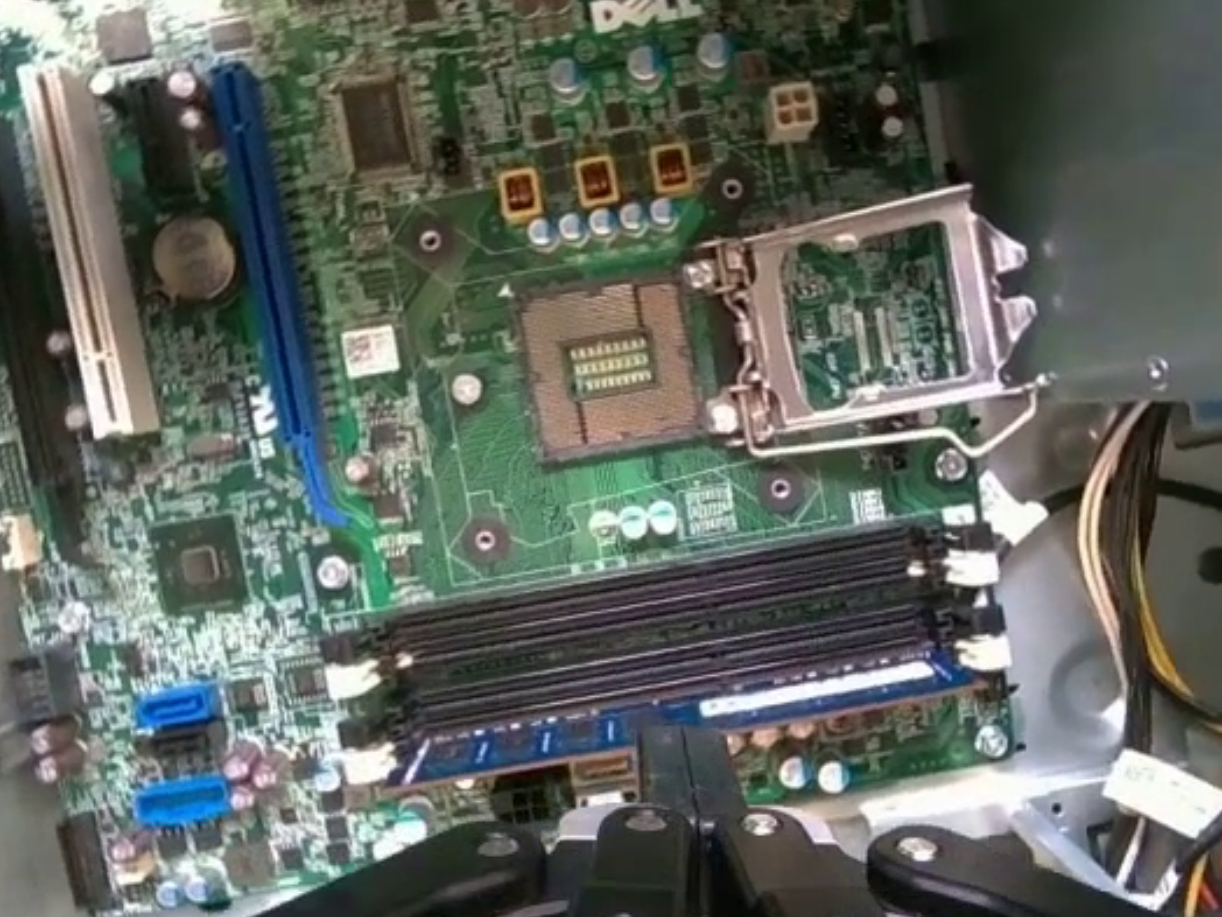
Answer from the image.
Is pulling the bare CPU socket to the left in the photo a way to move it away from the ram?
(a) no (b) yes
(b)
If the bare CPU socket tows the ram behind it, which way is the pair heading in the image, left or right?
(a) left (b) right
(a)
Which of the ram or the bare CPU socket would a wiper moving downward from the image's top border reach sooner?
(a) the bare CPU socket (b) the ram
(a)
